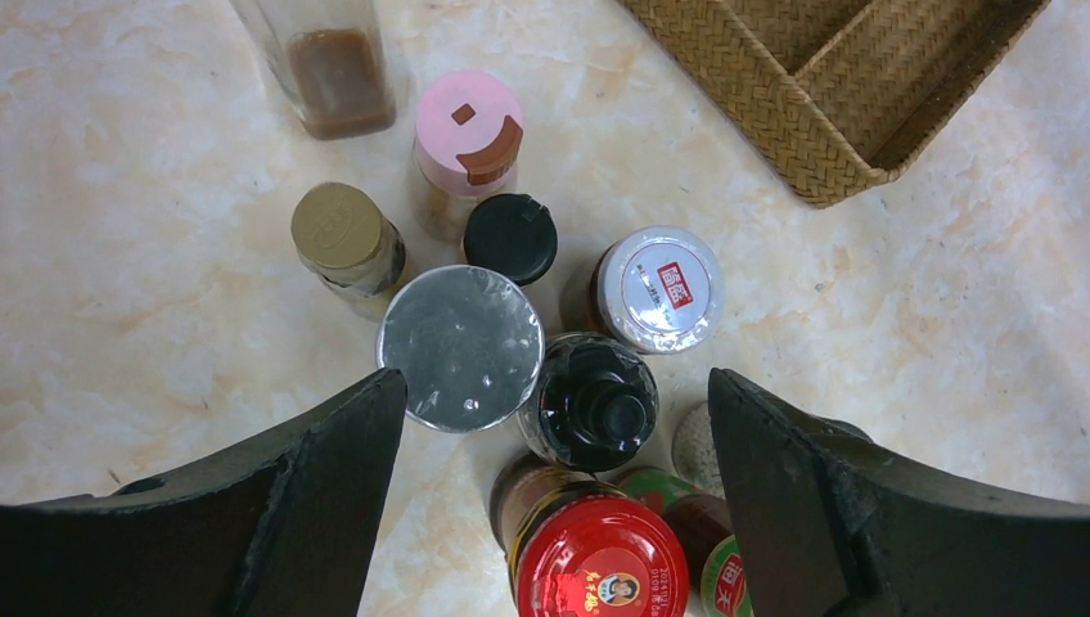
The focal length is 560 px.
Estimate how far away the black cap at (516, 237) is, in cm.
23.8
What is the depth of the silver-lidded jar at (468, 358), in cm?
18.7
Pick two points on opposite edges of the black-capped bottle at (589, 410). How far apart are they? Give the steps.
True size ≈ 5.6 cm
Opposite edges: (566, 466), (619, 343)
Size in the image = √((619 - 566)² + (466 - 343)²) = 134 px
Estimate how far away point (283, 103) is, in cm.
32.5
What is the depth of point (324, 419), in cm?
10.3
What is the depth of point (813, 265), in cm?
38.6
